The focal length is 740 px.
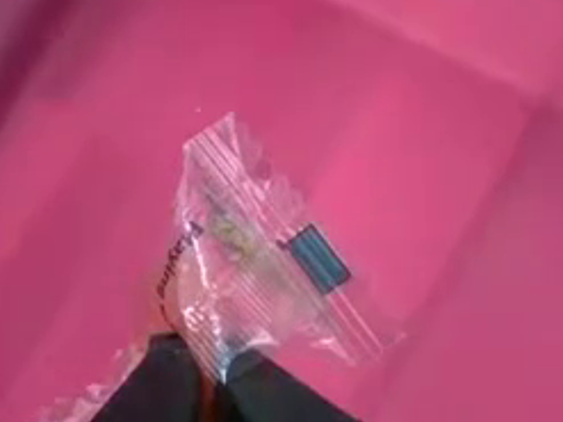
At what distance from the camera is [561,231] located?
0.621ft

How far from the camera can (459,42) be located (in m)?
0.199

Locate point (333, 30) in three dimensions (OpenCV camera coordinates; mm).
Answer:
(13, -48, 204)

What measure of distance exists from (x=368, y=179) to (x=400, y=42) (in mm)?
37

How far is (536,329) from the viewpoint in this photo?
0.609 feet

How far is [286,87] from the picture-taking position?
20.4 cm

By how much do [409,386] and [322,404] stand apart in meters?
0.109

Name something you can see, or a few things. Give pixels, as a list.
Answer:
- small sweet (247,265)

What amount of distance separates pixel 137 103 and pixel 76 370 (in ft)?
0.254

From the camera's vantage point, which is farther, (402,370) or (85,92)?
(85,92)

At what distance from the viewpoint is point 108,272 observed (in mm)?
201

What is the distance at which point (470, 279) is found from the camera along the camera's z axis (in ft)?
0.621

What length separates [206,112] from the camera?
206mm

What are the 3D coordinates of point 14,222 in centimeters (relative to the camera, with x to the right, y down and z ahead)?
(-7.8, 0.3, 20.7)

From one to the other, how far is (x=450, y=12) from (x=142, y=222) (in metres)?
0.096

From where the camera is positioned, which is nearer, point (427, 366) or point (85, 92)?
point (427, 366)

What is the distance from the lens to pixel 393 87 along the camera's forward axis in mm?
200
